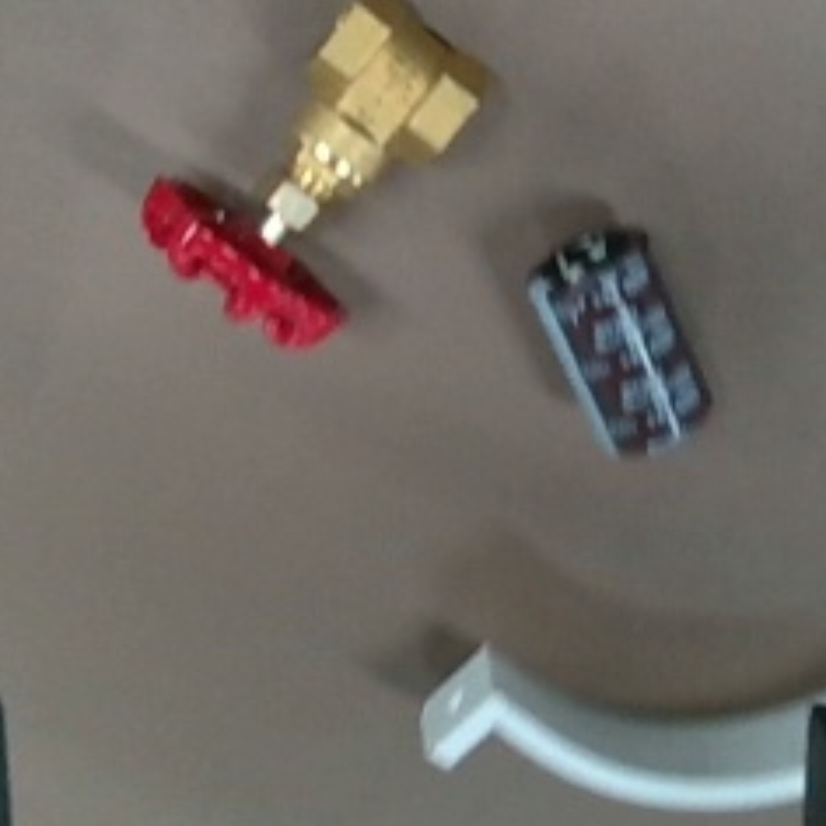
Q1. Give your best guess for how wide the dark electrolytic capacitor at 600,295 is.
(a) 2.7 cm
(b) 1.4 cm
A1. (a)

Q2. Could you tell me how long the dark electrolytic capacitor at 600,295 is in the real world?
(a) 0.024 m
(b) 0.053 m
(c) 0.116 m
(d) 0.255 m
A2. (b)

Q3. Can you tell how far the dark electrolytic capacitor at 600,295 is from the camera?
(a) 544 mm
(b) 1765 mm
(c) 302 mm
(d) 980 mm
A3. (c)

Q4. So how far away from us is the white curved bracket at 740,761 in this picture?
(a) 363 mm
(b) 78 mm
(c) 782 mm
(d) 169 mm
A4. (a)

